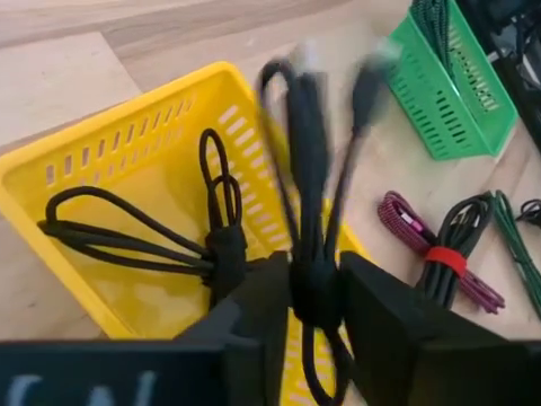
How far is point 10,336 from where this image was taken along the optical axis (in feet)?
0.48

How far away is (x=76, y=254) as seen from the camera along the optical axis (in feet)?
0.54

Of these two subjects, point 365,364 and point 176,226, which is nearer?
point 365,364

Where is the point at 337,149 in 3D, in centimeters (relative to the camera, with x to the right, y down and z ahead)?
(5.4, -4.3, 28.9)

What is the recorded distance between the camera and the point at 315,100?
101 mm

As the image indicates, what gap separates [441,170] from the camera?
371 millimetres

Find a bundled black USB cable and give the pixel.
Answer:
(310, 169)

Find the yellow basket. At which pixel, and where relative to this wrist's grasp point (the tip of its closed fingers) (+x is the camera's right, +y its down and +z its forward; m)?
(89,169), offset (-0.088, -0.034, 0.042)

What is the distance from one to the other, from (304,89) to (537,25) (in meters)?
0.60

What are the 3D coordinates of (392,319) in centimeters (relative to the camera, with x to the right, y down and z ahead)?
(2.3, 2.1, 6.6)

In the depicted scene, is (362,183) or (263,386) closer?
(263,386)

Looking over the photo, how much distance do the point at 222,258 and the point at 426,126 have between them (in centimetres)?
26.8

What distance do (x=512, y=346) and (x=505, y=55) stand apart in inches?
24.77

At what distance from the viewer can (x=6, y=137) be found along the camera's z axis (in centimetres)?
16.6

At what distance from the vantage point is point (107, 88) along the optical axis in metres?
0.20

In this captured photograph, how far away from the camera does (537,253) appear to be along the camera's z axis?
0.45m

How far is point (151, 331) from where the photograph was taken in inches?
6.87

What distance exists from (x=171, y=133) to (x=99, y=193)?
52mm

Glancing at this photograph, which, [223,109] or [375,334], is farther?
[223,109]
